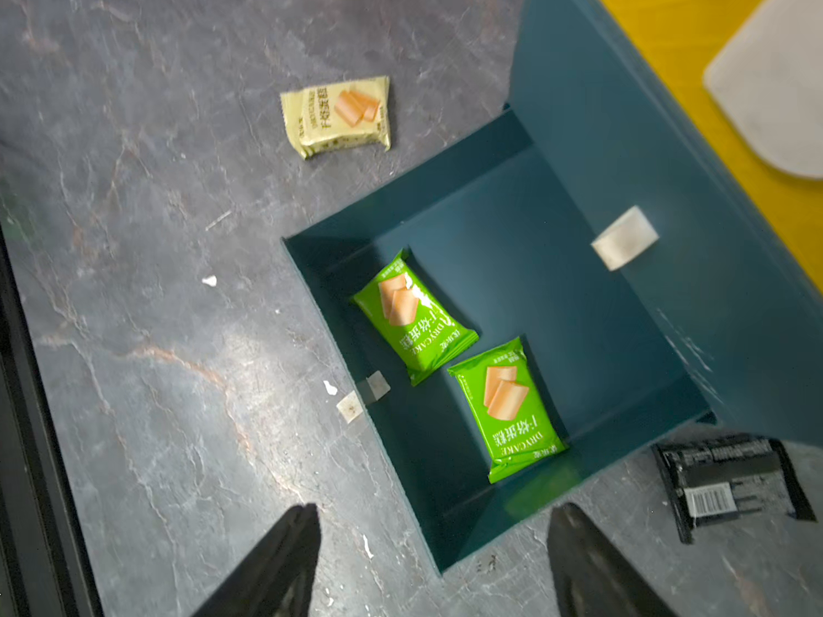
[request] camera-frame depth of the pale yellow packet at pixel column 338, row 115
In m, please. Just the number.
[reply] 0.270
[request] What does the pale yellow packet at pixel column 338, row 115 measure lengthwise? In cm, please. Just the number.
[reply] 7.8
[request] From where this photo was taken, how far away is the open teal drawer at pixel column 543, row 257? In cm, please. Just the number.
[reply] 25.9
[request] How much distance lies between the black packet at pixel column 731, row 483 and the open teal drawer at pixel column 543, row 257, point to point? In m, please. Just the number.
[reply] 0.170
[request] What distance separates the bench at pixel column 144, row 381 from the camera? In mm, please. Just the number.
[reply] 264
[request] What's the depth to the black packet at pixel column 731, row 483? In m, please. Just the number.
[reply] 0.221
